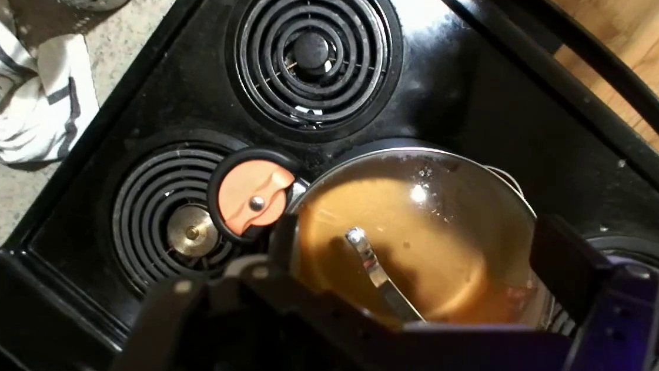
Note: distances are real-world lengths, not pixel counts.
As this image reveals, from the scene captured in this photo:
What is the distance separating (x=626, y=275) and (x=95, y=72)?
56.3 centimetres

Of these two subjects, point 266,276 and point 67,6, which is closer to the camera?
point 266,276

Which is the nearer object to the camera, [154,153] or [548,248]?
[548,248]

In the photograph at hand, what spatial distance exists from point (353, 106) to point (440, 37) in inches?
4.34

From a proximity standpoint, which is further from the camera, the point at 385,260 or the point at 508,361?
the point at 385,260

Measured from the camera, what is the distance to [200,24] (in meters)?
0.459

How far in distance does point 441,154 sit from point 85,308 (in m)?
0.456

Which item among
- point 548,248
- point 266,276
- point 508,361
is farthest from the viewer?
point 548,248

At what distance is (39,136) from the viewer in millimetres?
508

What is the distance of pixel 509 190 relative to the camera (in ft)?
1.048

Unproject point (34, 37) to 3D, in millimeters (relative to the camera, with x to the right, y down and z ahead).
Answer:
(-345, -173, 507)

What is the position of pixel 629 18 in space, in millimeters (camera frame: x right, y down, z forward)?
(749, -417, 1066)

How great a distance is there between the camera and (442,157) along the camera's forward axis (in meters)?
0.320

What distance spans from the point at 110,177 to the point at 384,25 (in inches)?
13.87

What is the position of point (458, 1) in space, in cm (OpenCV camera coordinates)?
(12.6, -18.0, 41.8)

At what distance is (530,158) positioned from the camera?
44.2cm

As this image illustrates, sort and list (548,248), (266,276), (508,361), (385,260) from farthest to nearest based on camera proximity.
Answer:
1. (385,260)
2. (548,248)
3. (266,276)
4. (508,361)

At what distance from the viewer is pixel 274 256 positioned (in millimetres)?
127

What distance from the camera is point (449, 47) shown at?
1.412 feet

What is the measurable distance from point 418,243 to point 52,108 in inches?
17.92

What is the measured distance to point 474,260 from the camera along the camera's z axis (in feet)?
1.456

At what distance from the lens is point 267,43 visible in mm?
447

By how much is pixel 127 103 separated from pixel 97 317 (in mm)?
257
